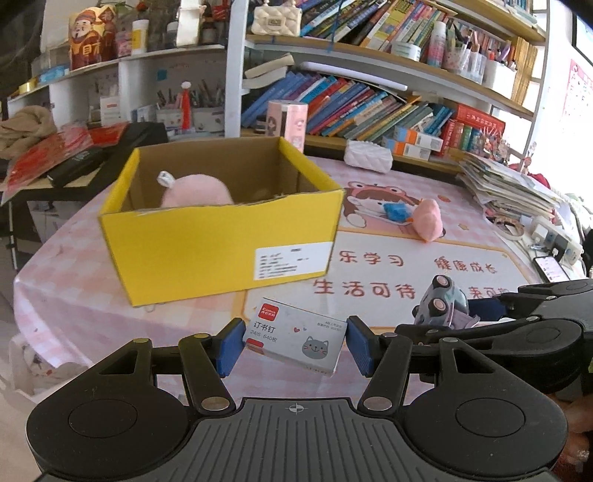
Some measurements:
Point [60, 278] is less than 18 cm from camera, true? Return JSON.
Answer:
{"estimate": false}
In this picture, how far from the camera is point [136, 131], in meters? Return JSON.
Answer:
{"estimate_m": 0.636}
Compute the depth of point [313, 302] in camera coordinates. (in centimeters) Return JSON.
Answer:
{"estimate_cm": 30.3}
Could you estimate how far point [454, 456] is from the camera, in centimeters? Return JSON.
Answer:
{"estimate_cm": 3.8}
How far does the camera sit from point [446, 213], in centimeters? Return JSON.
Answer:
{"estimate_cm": 54.3}
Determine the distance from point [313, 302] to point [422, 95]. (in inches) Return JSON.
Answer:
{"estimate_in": 30.7}
